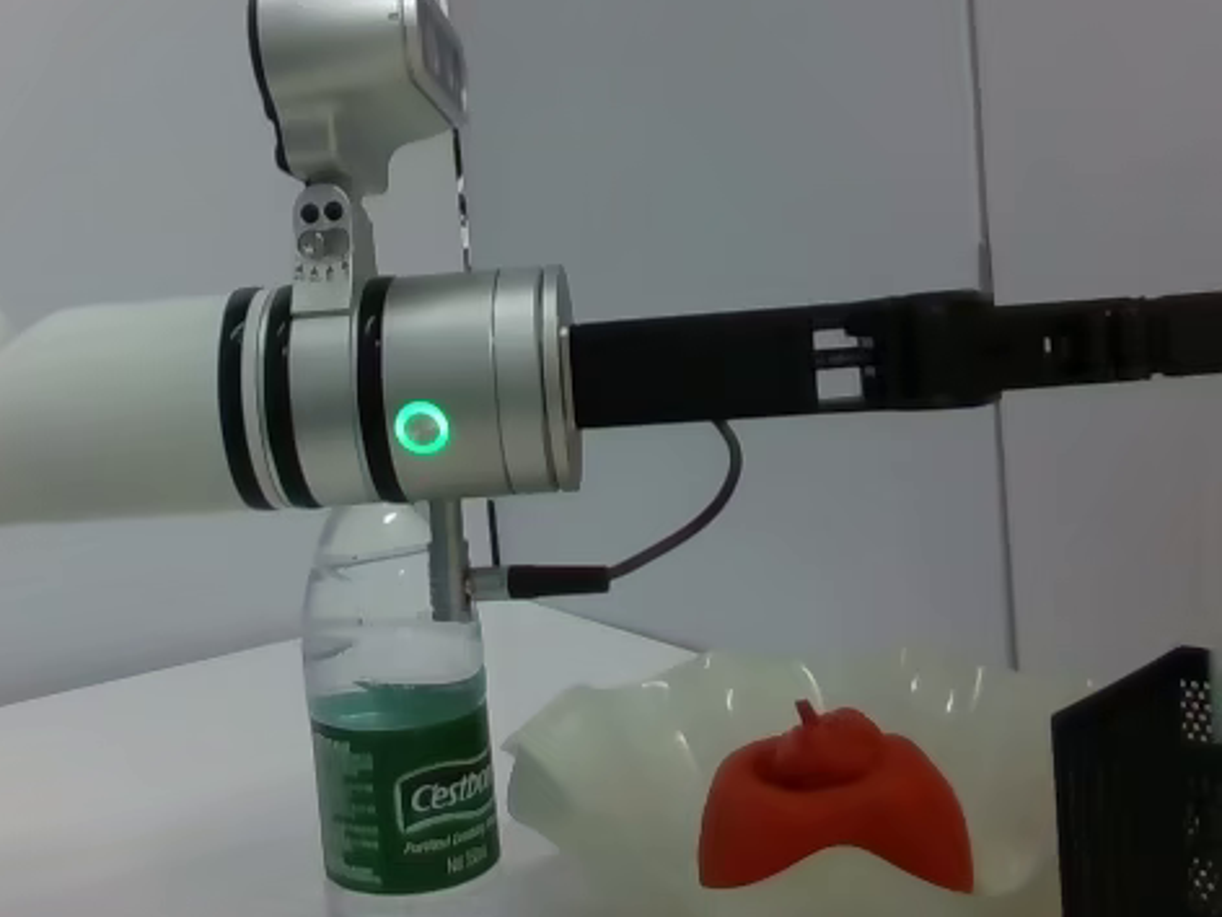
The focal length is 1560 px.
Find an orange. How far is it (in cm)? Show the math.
Pixel: (834, 799)
Endpoints: (711, 793), (957, 798)
Apparent size = √((957 - 711)² + (798 - 793)²) = 246 px
Real size ≈ 7.6 cm
Depth = focal length · real size / apparent size = 1560 · 7.6 / 246 = 48.2 cm
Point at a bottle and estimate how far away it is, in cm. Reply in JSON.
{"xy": [410, 773], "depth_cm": 50.5}
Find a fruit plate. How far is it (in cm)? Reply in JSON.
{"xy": [651, 734], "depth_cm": 60.6}
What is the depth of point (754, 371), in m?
0.404
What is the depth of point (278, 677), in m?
0.900
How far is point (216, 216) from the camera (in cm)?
95.5
